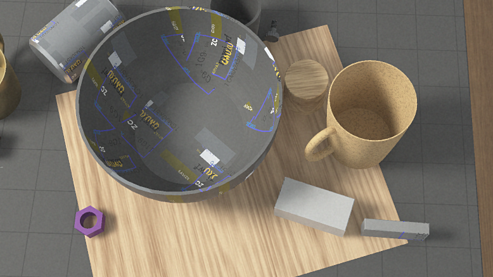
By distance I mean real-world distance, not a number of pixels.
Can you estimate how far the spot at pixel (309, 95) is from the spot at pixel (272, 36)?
~11.7 centimeters
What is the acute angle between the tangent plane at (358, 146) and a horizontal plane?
~87 deg
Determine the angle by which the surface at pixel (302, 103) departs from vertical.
~0 deg
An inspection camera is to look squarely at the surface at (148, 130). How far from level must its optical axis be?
~90 deg
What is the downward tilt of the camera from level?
~69 deg
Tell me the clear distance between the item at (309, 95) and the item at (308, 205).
~9.8 centimeters
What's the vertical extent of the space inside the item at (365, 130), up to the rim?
~11.5 centimeters
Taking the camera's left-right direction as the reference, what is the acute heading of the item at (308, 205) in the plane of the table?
~19 deg
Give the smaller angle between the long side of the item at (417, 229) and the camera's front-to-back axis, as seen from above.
~81 deg
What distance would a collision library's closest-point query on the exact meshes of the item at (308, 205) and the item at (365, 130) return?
~2.6 centimeters
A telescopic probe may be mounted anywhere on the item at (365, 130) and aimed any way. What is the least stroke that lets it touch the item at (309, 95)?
~1.9 centimeters
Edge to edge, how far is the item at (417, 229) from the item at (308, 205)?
~1.7 centimeters
